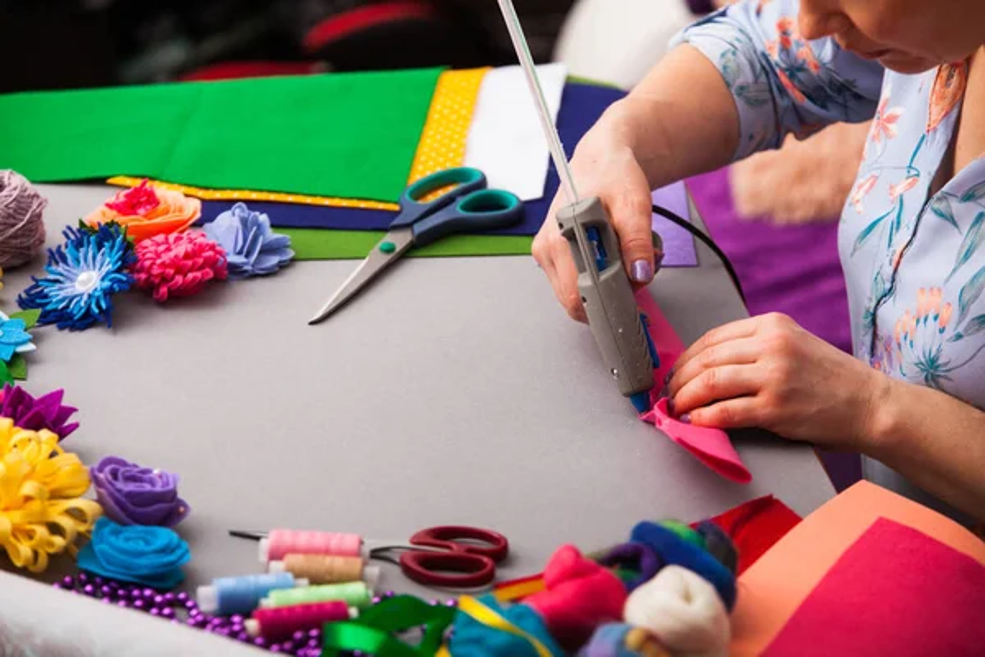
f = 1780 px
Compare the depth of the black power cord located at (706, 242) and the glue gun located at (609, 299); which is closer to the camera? the glue gun
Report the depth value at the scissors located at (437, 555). about 1016 mm
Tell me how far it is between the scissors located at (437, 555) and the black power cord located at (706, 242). about 409 mm
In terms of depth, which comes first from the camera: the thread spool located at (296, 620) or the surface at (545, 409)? the thread spool located at (296, 620)
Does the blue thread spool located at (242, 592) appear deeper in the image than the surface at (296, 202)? no
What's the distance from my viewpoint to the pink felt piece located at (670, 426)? about 1105 mm
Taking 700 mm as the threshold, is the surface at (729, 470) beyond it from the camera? yes
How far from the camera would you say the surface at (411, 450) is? about 1106 mm
